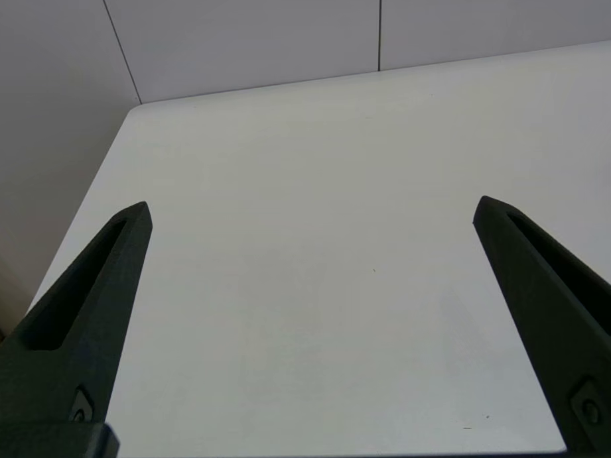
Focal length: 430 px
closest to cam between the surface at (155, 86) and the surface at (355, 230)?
The surface at (355, 230) is closer to the camera.
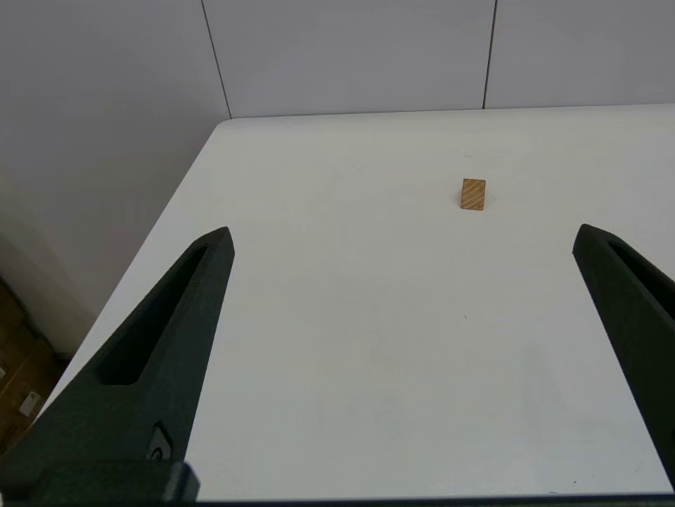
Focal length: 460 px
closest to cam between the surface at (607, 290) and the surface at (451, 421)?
The surface at (607, 290) is closer to the camera.
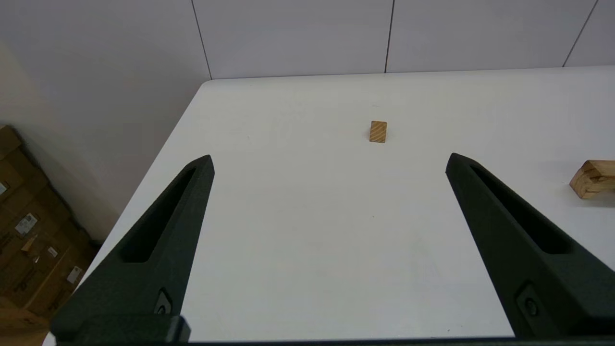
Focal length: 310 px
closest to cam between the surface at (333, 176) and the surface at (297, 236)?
The surface at (297, 236) is closer to the camera.
